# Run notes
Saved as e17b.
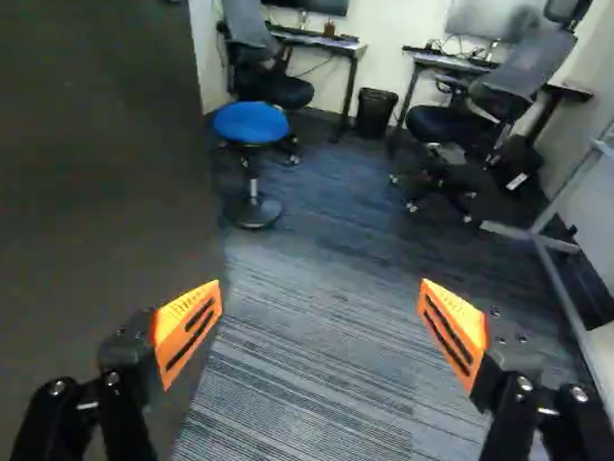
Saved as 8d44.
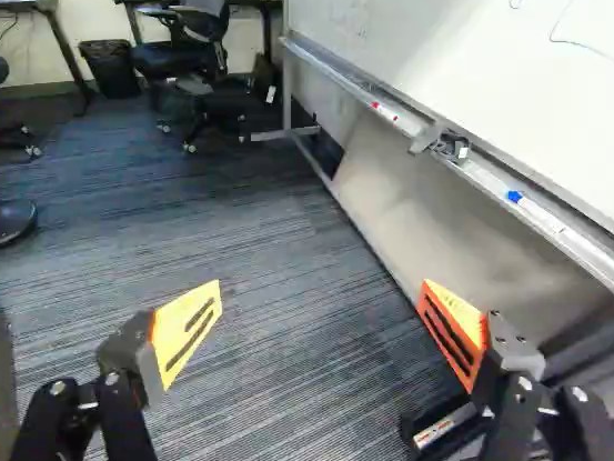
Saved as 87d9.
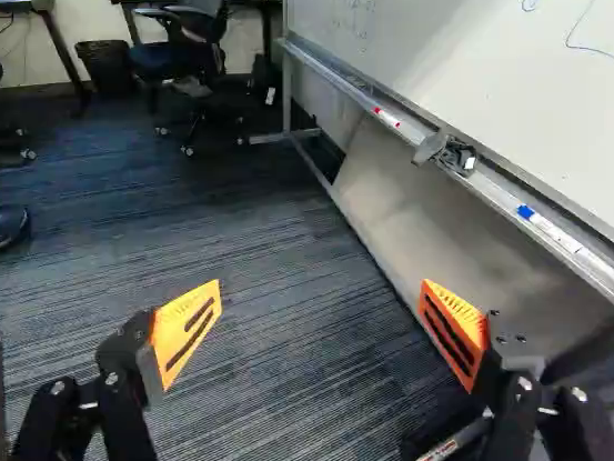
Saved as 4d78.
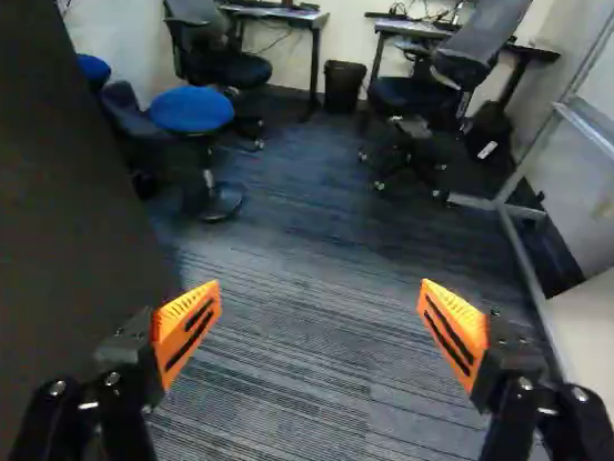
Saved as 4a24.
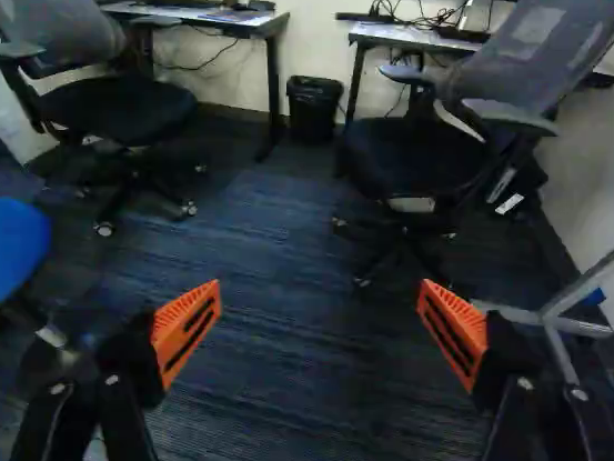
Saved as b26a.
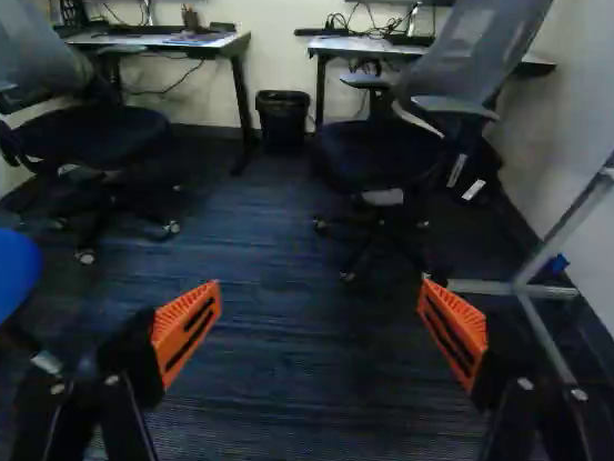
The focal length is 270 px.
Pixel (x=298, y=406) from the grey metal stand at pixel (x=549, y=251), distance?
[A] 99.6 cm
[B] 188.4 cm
A
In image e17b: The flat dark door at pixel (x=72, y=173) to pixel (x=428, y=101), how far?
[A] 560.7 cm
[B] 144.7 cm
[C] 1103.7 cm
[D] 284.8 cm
D
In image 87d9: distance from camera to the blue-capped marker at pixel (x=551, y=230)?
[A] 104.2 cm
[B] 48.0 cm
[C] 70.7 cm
B
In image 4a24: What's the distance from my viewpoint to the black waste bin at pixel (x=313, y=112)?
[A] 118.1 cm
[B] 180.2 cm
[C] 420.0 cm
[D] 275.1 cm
B
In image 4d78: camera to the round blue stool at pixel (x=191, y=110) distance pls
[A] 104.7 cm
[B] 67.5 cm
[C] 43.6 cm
A
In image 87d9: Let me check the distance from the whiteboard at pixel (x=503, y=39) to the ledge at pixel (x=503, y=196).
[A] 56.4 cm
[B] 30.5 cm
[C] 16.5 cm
B
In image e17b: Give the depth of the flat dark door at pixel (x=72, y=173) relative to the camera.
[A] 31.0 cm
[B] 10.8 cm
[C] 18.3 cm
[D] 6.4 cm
A
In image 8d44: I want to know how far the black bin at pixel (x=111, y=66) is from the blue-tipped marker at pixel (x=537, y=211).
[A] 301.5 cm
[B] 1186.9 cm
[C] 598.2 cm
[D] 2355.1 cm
A
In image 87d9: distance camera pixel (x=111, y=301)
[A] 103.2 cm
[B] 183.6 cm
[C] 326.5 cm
A
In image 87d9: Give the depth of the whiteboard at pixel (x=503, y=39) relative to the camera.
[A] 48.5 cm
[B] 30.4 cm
A
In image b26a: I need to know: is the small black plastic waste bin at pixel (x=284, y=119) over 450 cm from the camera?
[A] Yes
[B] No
B
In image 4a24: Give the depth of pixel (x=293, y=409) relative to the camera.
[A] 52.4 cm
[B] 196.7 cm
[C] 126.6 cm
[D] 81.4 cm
D
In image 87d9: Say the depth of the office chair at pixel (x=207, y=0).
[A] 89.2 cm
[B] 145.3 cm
B
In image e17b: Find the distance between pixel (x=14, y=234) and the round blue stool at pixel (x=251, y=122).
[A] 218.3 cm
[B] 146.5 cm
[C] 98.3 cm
C
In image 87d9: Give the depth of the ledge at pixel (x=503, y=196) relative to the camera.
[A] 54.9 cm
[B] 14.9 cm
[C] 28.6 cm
A
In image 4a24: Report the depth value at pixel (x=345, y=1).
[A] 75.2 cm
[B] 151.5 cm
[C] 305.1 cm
B
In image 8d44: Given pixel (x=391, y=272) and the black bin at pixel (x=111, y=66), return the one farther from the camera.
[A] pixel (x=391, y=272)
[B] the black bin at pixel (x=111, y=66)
B
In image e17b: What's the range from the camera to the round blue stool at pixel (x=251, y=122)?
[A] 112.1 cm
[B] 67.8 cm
A
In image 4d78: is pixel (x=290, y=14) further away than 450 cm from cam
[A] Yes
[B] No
B
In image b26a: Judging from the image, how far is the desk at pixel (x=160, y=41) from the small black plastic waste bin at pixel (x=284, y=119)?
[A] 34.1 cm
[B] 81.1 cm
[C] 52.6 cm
B
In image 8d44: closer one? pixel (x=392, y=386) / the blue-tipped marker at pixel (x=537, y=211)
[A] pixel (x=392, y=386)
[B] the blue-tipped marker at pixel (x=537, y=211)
B
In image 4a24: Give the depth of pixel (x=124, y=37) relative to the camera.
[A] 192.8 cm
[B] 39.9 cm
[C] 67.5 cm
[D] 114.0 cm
D
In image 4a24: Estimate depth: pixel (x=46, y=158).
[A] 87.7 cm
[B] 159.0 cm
B
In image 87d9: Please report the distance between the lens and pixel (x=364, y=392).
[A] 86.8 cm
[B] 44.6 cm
A
